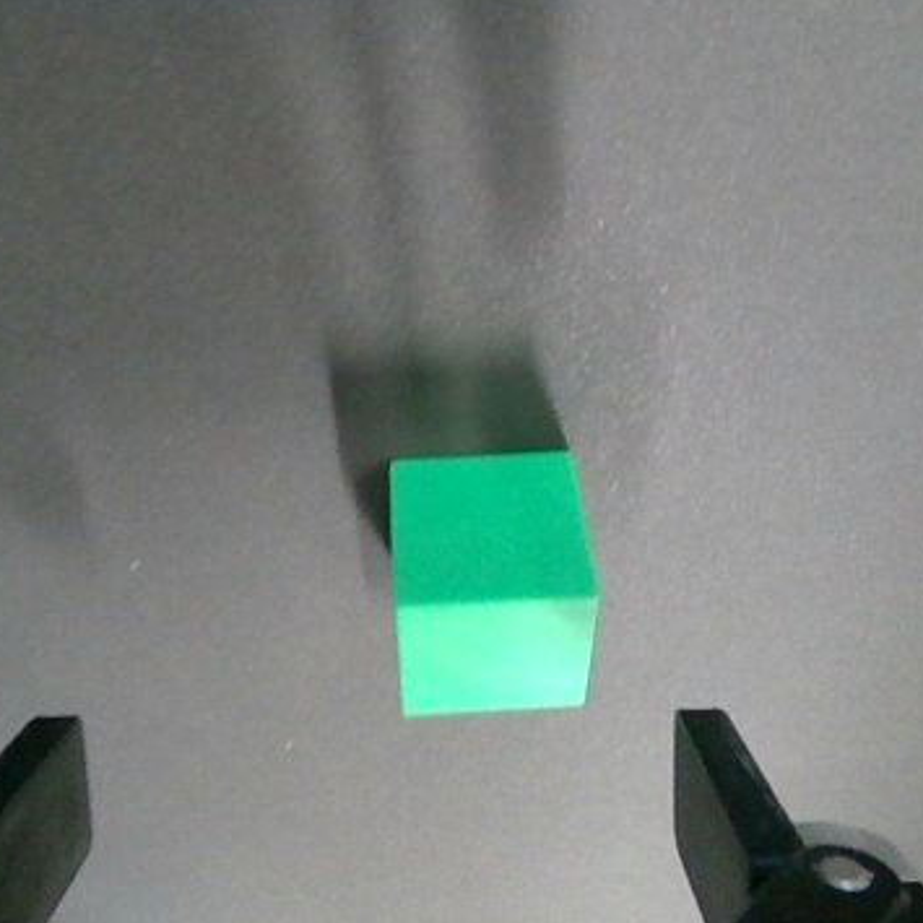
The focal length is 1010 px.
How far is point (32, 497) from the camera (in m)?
0.191
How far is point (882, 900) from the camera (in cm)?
10.0
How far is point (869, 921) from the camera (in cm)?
9.7
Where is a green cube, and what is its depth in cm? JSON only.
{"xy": [495, 570], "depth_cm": 17.4}
